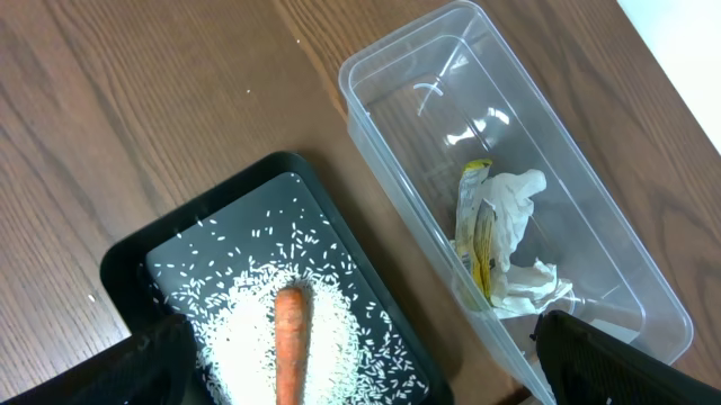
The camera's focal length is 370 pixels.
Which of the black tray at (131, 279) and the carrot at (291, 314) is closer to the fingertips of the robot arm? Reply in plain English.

Closest is the carrot.

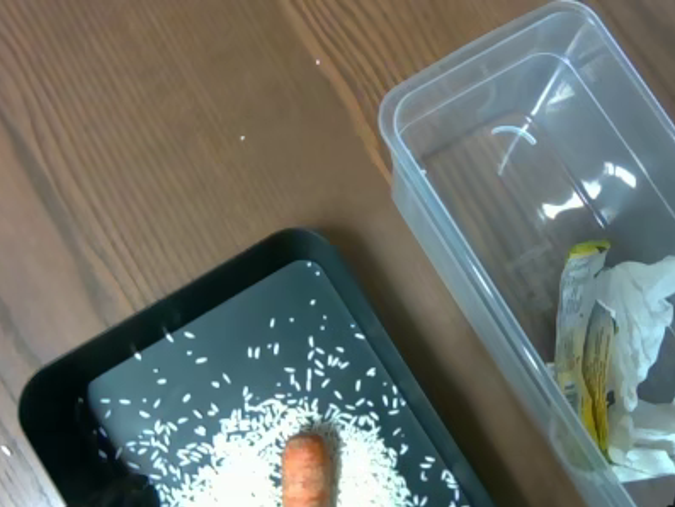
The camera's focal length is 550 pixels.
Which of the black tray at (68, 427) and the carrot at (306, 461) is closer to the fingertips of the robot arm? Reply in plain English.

Closest is the carrot.

